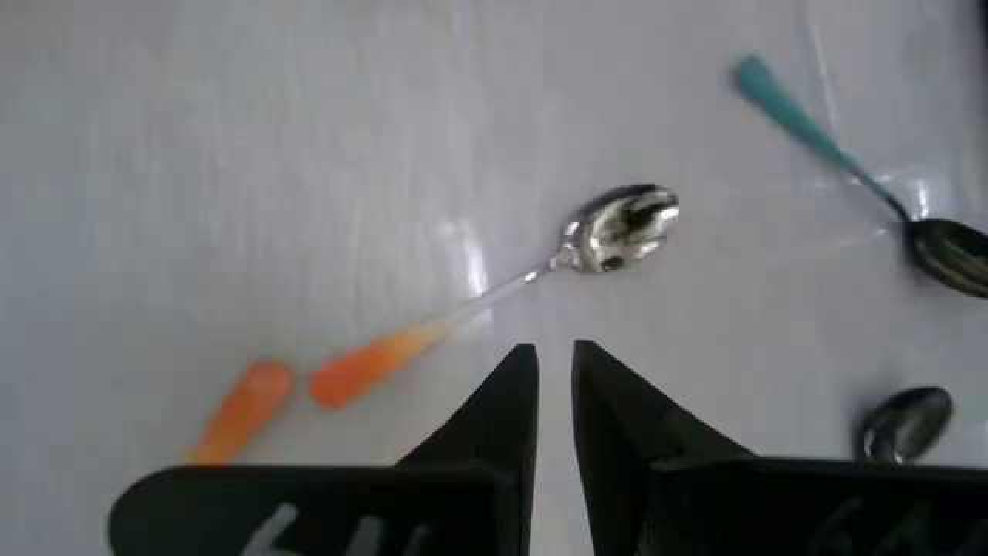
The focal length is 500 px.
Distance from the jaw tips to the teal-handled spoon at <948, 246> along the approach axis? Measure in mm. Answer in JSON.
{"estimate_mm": 160}
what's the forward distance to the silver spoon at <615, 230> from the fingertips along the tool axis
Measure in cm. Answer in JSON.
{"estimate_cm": 12.3}
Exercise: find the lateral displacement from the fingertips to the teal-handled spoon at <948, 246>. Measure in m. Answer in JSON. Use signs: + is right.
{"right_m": 0.230}
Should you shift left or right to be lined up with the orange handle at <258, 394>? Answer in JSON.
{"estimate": "left"}
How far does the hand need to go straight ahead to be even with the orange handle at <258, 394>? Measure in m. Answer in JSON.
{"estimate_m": 0.061}
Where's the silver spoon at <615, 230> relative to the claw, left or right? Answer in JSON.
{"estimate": "right"}
